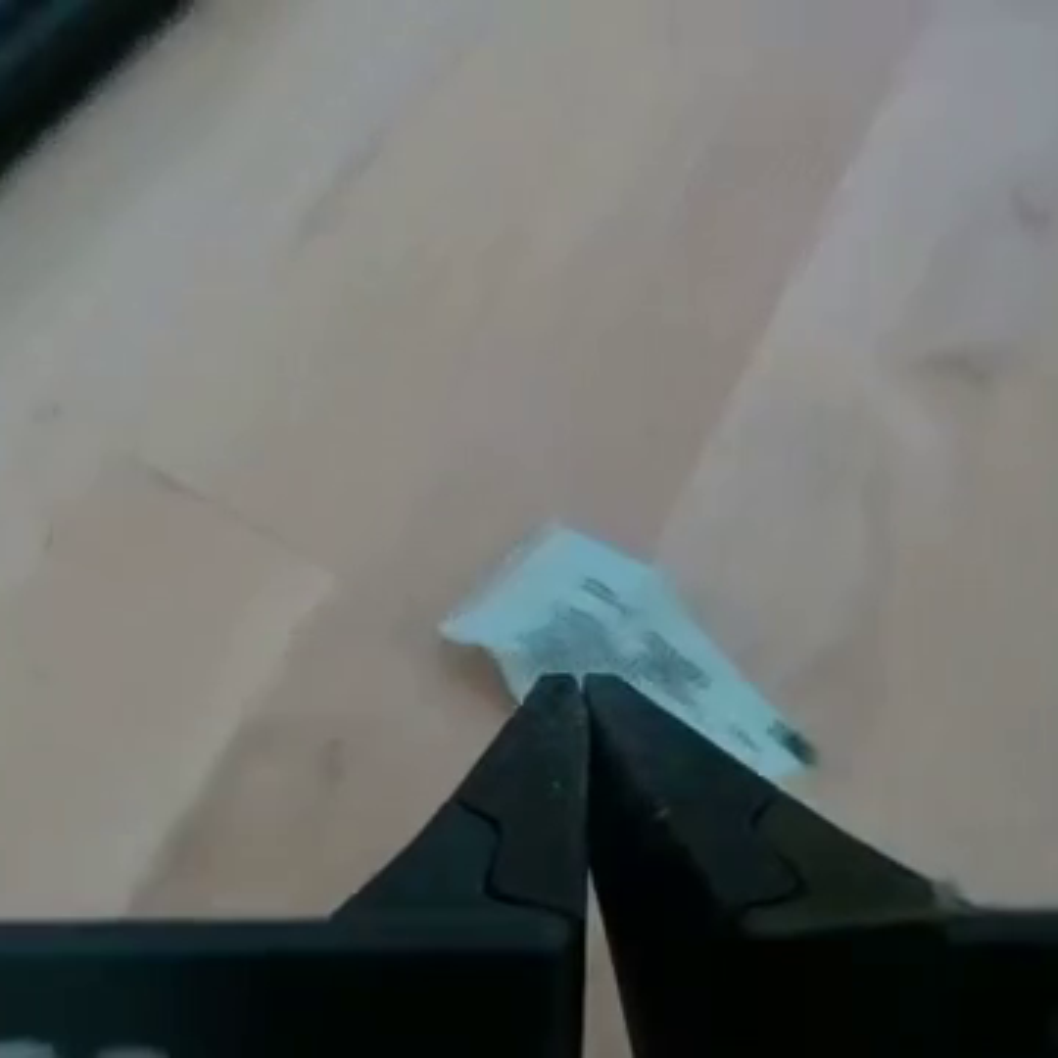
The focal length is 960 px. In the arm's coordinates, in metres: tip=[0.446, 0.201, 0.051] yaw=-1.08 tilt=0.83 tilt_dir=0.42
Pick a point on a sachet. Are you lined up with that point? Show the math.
Sachet: pixel (609, 624)
Spot straight below the gripper: (527, 799)
Gap right in the image ≈ 0.015 m
Gap up in the image ≈ 0.030 m
Image right, in the arm's axes = (cos(yaw), sin(yaw)) = (cos(-1.08), sin(-1.08)) = (0.471, -0.882)
Image up, in the arm's axes = (-sin(yaw), cos(yaw)) = (0.882, 0.471)
Move = gap right × image right + gap up × image up = 0.015 × (0.471, -0.882) + 0.030 × (0.882, 0.471) = (0.034, 0.001) m
Target = tip + move = (0.446, 0.201) + (0.034, 0.001) = (0.480, 0.202) m
Length of the move = √(0.034² + 0.001²) = 0.034 m
Lined up (within 0.02 m)? 0.034 ≥ 0.02, so no
